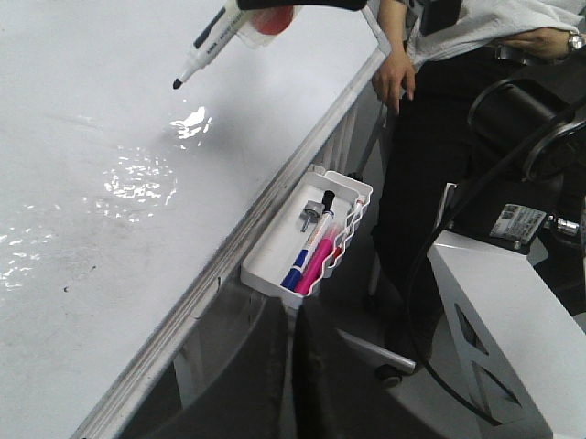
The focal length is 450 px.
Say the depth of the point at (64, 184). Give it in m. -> 0.256
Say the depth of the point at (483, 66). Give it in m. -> 1.017
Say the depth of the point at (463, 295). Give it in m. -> 0.485
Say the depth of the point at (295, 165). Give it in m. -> 0.412
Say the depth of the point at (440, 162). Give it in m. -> 0.953
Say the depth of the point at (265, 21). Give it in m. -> 0.259
